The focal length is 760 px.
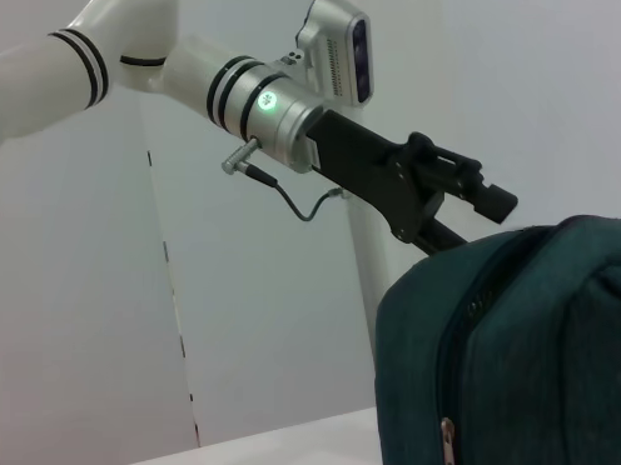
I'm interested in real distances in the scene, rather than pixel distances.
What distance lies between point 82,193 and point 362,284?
0.516 m

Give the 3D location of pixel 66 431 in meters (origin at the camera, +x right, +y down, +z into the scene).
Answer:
(-0.407, 0.333, 1.274)

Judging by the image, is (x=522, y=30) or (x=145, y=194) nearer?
(x=522, y=30)

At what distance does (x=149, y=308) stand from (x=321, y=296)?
0.296m

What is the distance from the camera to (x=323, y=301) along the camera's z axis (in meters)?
1.315

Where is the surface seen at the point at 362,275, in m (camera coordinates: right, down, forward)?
(0.090, 0.075, 1.323)

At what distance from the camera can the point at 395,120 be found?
1.139 metres

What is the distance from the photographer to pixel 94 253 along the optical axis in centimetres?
131.0

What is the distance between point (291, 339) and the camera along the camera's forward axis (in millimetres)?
1307

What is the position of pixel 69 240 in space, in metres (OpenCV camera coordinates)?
(-0.418, 0.014, 1.309)

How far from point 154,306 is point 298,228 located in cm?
28.3

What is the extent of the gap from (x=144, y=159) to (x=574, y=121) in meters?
0.797

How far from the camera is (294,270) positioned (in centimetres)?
131.4

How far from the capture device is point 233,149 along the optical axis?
1.320 meters

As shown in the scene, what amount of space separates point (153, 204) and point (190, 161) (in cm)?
10.0

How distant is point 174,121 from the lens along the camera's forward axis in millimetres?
1330

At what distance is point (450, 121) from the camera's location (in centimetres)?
98.7

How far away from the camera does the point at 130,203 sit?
1.326 m

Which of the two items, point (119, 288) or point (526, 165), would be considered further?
point (119, 288)

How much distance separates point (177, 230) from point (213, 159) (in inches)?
5.53

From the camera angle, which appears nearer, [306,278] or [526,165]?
[526,165]
